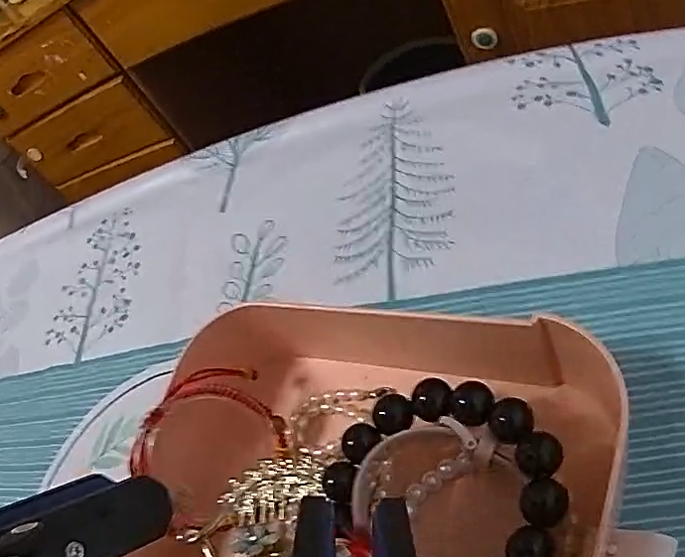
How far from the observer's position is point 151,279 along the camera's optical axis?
428mm

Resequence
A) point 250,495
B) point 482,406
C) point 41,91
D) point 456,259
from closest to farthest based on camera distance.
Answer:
1. point 482,406
2. point 250,495
3. point 456,259
4. point 41,91

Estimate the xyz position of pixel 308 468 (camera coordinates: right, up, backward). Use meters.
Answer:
(-0.016, -0.086, -0.269)

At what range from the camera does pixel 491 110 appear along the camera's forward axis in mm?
376

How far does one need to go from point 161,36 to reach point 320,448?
93.7 centimetres

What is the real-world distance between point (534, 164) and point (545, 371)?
14.4cm

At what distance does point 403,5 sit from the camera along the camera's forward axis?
91.7 cm

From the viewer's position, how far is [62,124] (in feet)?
3.871

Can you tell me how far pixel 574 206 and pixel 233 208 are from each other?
0.235 metres

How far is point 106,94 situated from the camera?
1111mm

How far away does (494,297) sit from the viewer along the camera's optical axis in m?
0.295

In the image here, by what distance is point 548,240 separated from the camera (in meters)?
0.302

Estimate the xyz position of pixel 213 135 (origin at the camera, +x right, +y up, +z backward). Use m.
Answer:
(-0.258, 0.295, -1.201)

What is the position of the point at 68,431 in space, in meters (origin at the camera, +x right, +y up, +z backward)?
(-0.188, -0.100, -0.379)

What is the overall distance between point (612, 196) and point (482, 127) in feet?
0.333

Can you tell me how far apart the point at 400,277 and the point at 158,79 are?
3.053 ft

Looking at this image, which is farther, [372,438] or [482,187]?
[482,187]

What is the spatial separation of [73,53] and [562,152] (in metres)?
1.008

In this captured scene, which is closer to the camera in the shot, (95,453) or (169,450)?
(169,450)

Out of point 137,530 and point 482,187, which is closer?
point 137,530

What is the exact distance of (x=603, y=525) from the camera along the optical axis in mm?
165

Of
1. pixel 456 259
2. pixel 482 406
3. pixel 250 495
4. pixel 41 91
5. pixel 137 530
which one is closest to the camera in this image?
pixel 137 530

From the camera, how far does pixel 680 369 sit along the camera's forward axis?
233 millimetres
